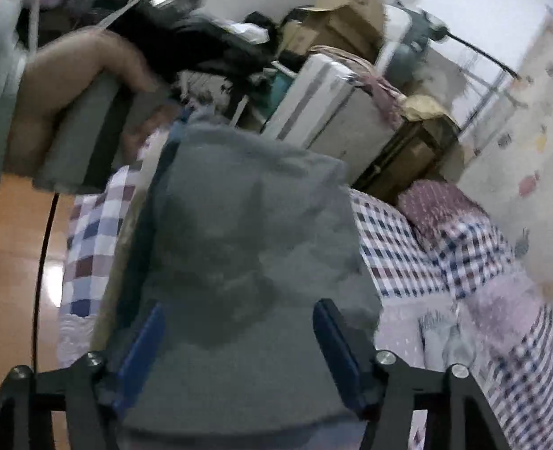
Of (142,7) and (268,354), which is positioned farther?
(268,354)

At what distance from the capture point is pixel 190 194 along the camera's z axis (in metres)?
0.263

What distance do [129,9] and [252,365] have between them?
0.908ft

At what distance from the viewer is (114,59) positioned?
11.6 cm

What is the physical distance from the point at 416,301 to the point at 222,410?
20.03 inches

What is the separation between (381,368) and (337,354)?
0.018 meters

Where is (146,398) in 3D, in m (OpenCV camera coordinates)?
(-0.085, 0.119, 0.144)

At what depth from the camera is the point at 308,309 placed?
258mm

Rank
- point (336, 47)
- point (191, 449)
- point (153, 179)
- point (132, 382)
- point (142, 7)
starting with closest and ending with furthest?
1. point (132, 382)
2. point (142, 7)
3. point (191, 449)
4. point (153, 179)
5. point (336, 47)

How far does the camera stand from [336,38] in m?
1.087

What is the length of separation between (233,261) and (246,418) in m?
0.140

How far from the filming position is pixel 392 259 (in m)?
0.580

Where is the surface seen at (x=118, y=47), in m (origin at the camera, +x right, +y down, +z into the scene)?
(-0.087, -0.105, 0.115)

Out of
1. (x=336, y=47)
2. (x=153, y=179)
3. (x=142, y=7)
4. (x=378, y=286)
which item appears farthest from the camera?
(x=336, y=47)

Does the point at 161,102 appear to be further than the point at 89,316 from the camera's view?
No

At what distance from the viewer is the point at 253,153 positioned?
33.2 centimetres

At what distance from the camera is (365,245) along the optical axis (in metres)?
0.536

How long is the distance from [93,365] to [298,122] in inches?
43.46

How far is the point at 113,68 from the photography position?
0.121 metres

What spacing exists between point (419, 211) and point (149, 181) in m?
0.829

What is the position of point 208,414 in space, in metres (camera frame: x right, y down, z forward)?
(-0.043, 0.134, 0.156)

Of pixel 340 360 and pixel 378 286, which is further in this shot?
pixel 378 286

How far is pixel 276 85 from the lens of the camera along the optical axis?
48.79 inches
